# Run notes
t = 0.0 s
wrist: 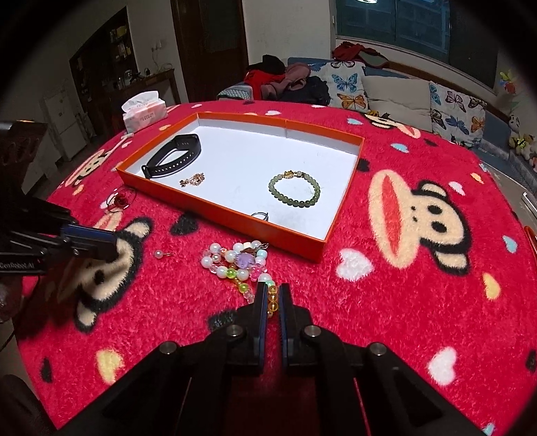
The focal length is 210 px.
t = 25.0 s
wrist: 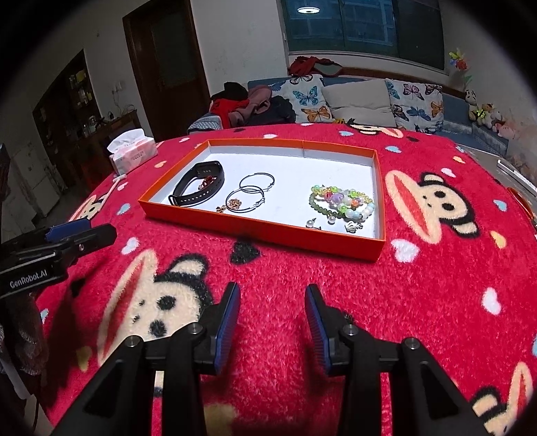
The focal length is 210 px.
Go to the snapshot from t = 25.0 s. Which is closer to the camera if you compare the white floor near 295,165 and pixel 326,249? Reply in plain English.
Depth-wise, of the white floor near 295,165 and pixel 326,249, the nearer is pixel 326,249.
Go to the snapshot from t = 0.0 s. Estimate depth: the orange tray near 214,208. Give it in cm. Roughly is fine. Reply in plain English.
The scene depth at the orange tray near 214,208 is 18 cm.
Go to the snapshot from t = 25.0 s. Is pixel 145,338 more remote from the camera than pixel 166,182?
No.
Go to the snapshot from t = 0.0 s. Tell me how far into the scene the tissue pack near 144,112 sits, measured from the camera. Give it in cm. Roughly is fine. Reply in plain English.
Relative to the camera, the tissue pack near 144,112 sits at a depth of 43 cm.
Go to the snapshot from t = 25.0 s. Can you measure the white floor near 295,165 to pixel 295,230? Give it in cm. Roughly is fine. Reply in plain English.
Measured in 3D, the distance from the white floor near 295,165 to pixel 295,230 is 16 cm.
